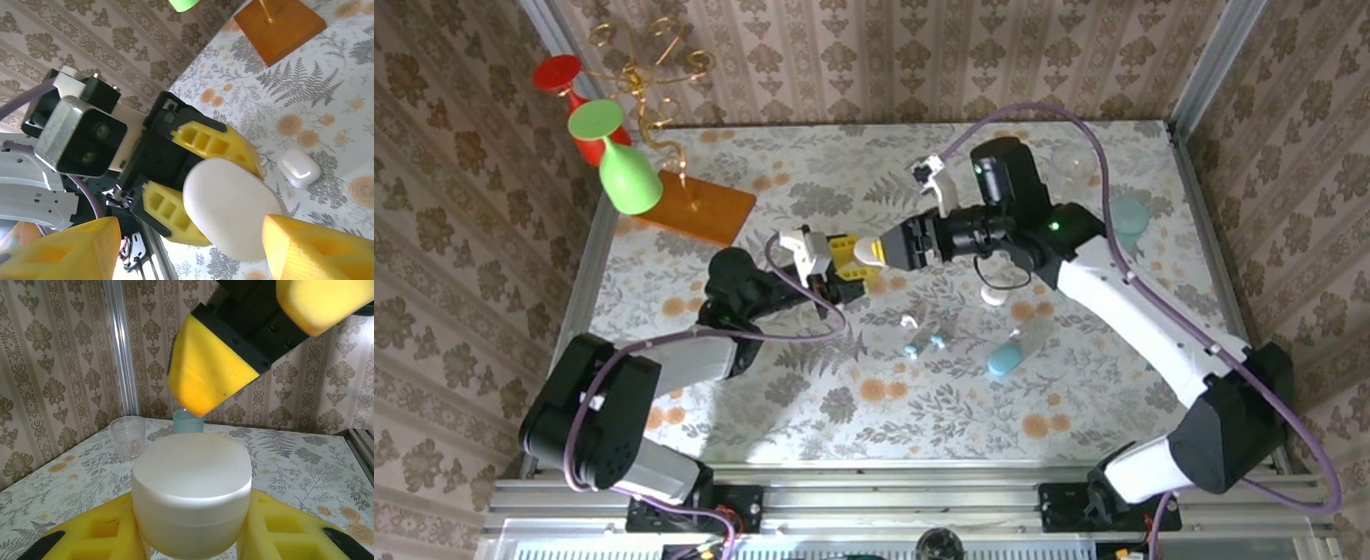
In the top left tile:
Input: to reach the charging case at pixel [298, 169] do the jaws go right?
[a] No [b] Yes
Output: b
